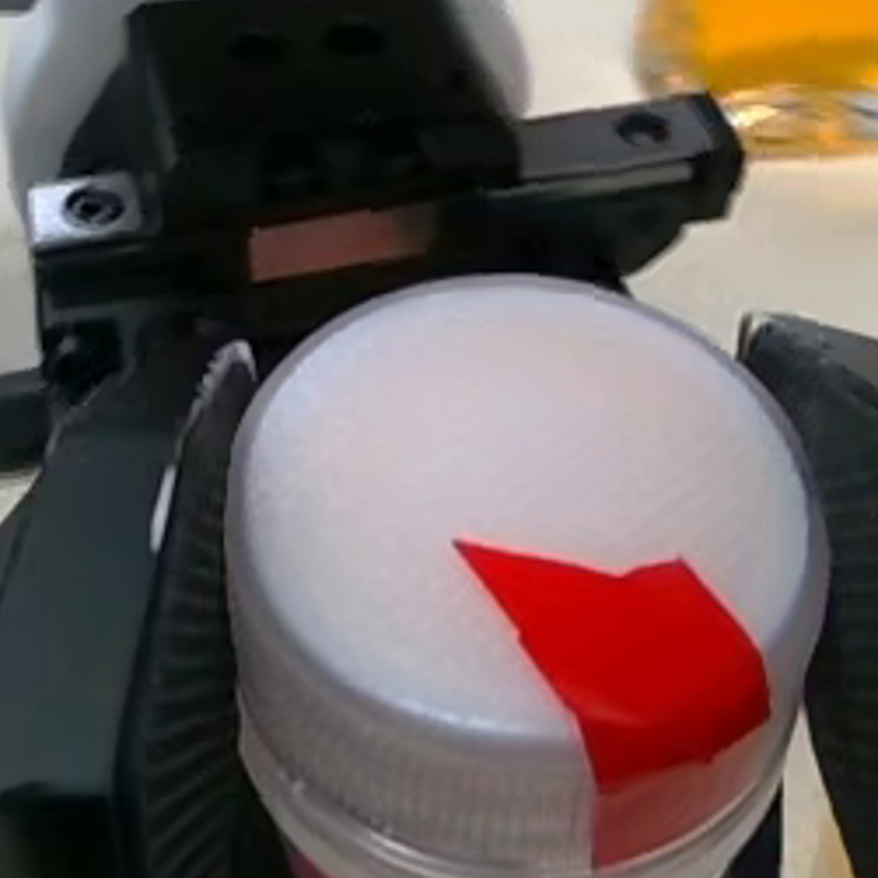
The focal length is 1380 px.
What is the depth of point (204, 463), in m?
0.08
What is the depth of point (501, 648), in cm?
7.2
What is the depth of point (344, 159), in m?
0.13
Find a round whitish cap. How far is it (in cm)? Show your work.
Location: (529, 575)
Edge pixels: (236, 608), (820, 608)
Apparent size = 820 − 236 = 584 px
Actual size ≈ 3.2 cm
Distance = focal length × actual size ÷ apparent size = 1380 × 3.2 ÷ 584 = 7.6 cm
